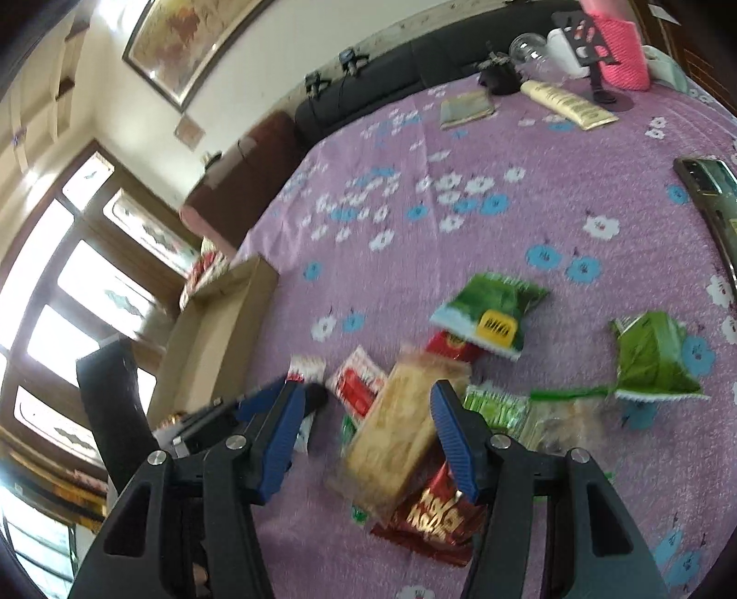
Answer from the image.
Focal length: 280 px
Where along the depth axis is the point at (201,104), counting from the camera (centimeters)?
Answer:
148.3 centimeters
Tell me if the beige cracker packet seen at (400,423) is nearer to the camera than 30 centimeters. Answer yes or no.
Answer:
Yes
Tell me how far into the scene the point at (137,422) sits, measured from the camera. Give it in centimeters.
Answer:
9.3 centimeters
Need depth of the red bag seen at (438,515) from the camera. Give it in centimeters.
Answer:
8.6 centimeters
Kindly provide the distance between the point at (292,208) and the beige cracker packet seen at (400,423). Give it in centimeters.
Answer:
42.0 centimeters
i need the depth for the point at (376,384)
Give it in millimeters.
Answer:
166 millimeters
